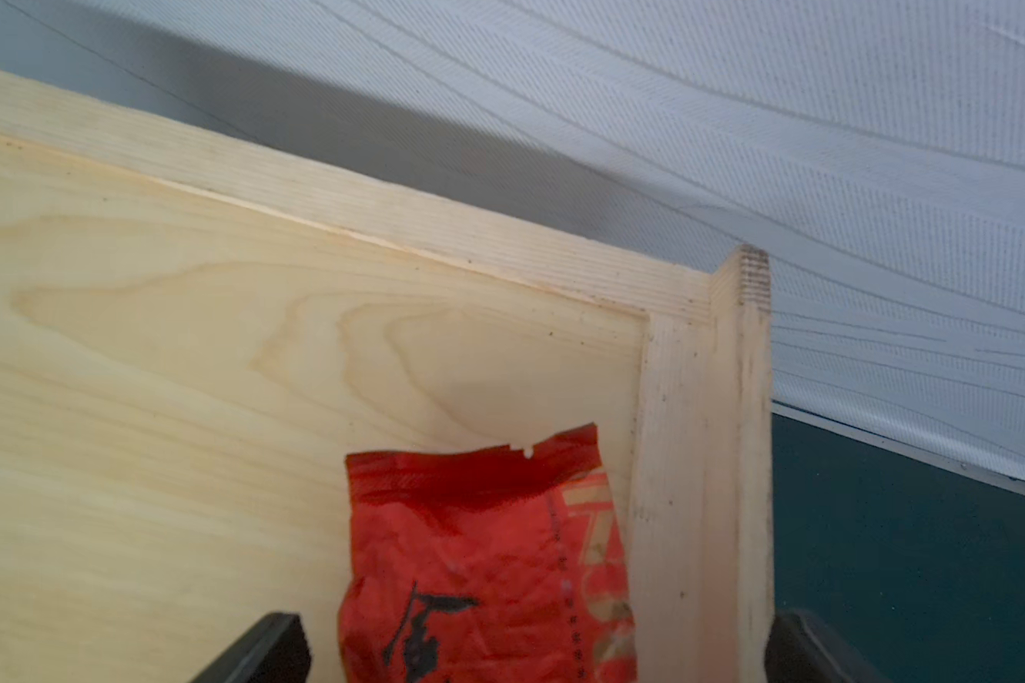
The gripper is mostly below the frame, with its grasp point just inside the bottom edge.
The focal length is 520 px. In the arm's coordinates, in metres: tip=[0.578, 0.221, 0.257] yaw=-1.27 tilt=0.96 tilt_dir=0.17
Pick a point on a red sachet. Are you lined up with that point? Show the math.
Red sachet: at (487, 619)
Where the gripper would land if lowered straight down: (529, 648)
Gap right in the picture ≈ -0.009 m
Gap up in the picture ≈ 0.004 m
Picture right, in the arm's axes = (cos(yaw), sin(yaw)) = (cos(-1.27), sin(-1.27)) = (0.296, -0.955)
Picture up, in the arm's axes = (-sin(yaw), cos(yaw)) = (0.955, 0.296)
Move = gap right × picture right + gap up × picture up = -0.009 × (0.296, -0.955) + 0.004 × (0.955, 0.296) = (0.001, 0.010) m
Goal = tip + move = (0.578, 0.221) + (0.001, 0.010) = (0.579, 0.231) m
Distance to move = √(0.001² + 0.010²) = 0.010 m
Lined up (within 0.02 m)? 0.010 < 0.02, so yes
